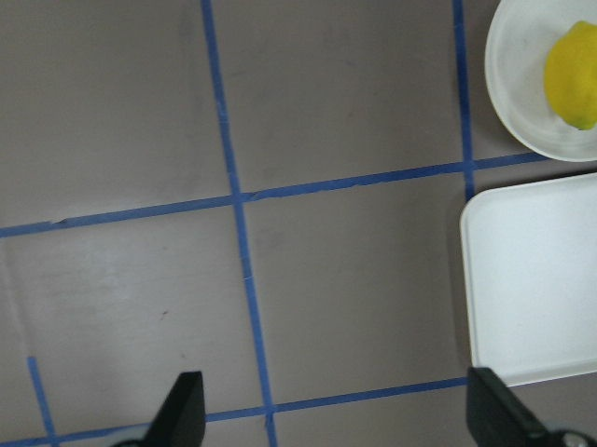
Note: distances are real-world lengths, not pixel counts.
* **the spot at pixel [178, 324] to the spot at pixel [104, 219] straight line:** 0.134 m.
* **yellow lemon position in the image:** [571, 75]
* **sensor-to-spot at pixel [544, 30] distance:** 0.415 m.
